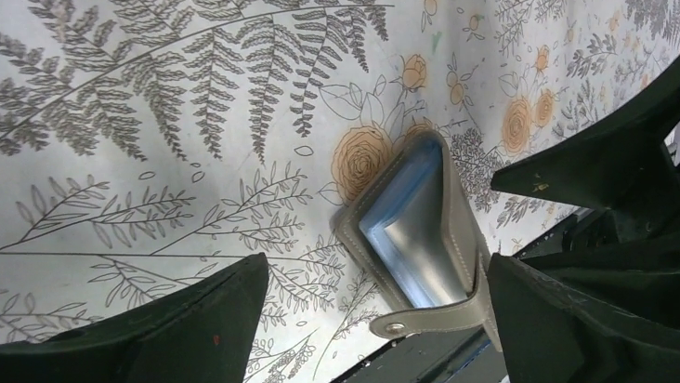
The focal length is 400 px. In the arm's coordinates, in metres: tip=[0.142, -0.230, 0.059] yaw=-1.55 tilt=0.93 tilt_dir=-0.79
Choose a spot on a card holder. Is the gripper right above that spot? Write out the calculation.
Card holder: at (426, 238)
Going straight down, the gripper lands at: (304, 232)
Gap right in the picture ≈ 0.057 m
Gap up in the picture ≈ -0.010 m
Picture right, in the arm's axes = (cos(yaw), sin(yaw)) = (cos(-1.55), sin(-1.55)) = (0.021, -1.000)
Picture up, in the arm's axes = (-sin(yaw), cos(yaw)) = (1.000, 0.021)
Move = gap right · picture right + gap up · picture up = 0.057 · (0.021, -1.000) + (-0.010) · (1.000, 0.021) = (-0.009, -0.057) m
Target = tip + move = (0.142, -0.230) + (-0.009, -0.057) = (0.133, -0.287) m
Length of the move = √((-0.009)² + (-0.057)²) = 0.058 m
Lined up (within 0.02 m)? 0.058 ≥ 0.02, so no
